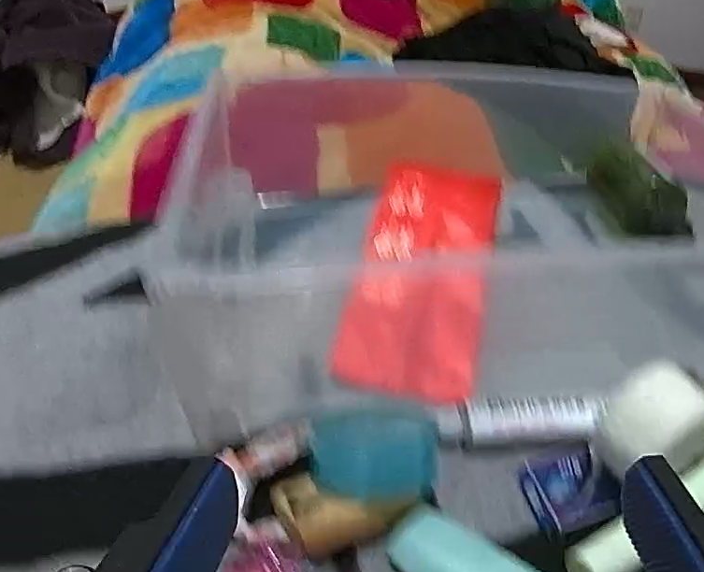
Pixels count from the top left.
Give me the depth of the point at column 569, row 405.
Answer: 188 mm
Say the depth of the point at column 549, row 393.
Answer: 194 mm
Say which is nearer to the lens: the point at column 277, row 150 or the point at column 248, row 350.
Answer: the point at column 248, row 350
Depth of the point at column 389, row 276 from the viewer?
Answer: 150 mm
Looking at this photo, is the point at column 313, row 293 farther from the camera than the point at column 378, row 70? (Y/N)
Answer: N
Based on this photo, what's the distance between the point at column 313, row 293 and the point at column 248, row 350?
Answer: 28 mm
